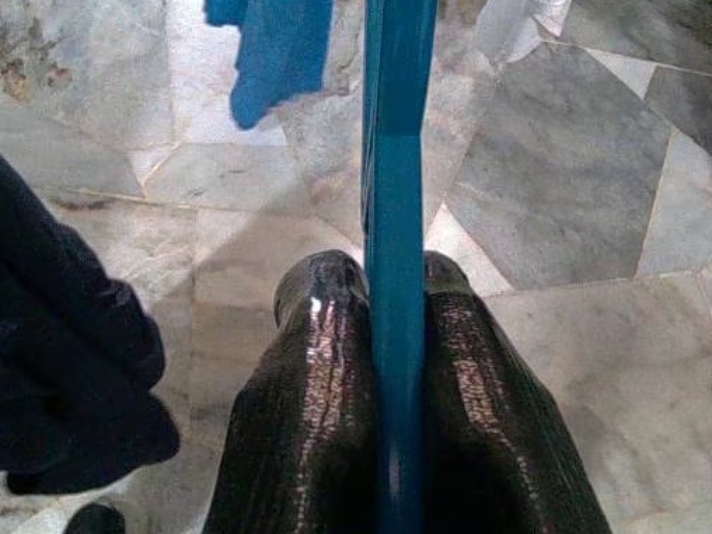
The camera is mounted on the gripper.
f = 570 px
Prompt: From where the camera stands, is pixel 466,344 or pixel 499,224 closer?
Response: pixel 466,344

Prompt: What's the depth of pixel 152,250 in this frame?
Response: roughly 79.3 cm

Prompt: How far are pixel 231,374 and pixel 175,248 from each other?
Response: roughly 20.2 cm

Prompt: For this image, determine the depth of pixel 208,279.
Response: roughly 77.9 cm

Prompt: how far pixel 499,224 from pixel 600,296
Response: roughly 17.8 cm

Prompt: Tell me the distance between the camera and pixel 231,374.
Response: roughly 72.4 cm

